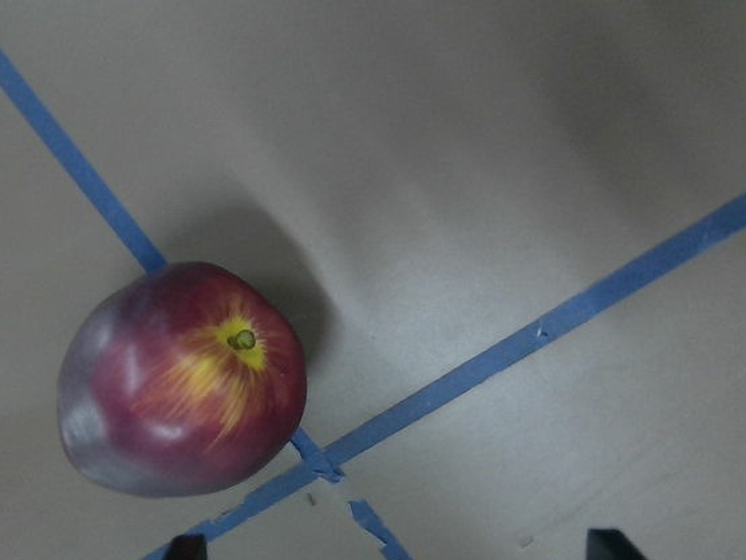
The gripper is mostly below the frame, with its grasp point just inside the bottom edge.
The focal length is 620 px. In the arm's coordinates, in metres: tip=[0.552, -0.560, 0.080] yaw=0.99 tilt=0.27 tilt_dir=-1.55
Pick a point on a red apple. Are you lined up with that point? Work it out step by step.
Red apple: pixel (181, 381)
Going straight down, the gripper lands at: (426, 414)
Gap right in the picture ≈ -0.062 m
Gap up in the picture ≈ 0.036 m
Picture right, in the arm's axes = (cos(yaw), sin(yaw)) = (cos(0.99), sin(0.99)) = (0.549, 0.836)
Picture up, in the arm's axes = (-sin(yaw), cos(yaw)) = (-0.836, 0.549)
Move = gap right · picture right + gap up · picture up = -0.062 · (0.549, 0.836) + 0.036 · (-0.836, 0.549) = (-0.064, -0.032) m
New position = tip + move = (0.552, -0.560) + (-0.064, -0.032) = (0.488, -0.592) m
Length of the move = √((-0.064)² + (-0.032)²) = 0.072 m
Lined up (within 0.02 m)? 0.072 ≥ 0.02, so no
